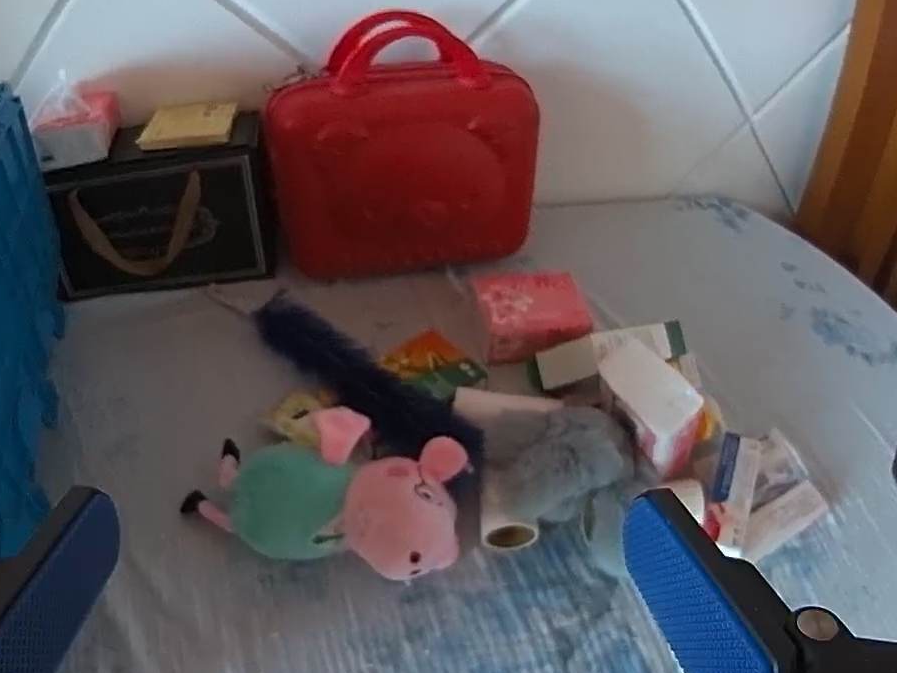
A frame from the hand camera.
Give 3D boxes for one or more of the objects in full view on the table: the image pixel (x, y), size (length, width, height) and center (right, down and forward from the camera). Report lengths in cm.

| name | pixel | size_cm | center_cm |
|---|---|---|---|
| gray plush toy | [546, 467] | [11.6, 6.8, 10.7] | [8.6, 12.0, 48.0] |
| pink pig plush toy | [287, 501] | [20.7, 11.7, 9.2] | [-8.9, 13.1, 46.3] |
| cardboard tube | [501, 530] | [4.9, 3.3, 5.7] | [5.3, 14.7, 48.5] |

